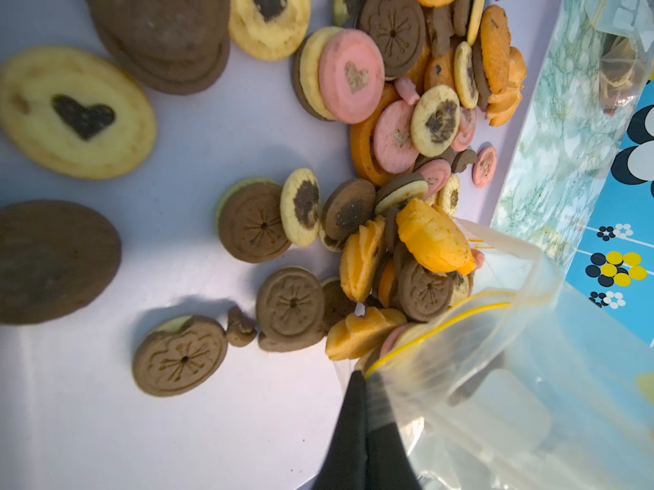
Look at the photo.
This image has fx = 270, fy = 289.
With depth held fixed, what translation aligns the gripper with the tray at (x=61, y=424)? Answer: 0.103 m left; 0.011 m down
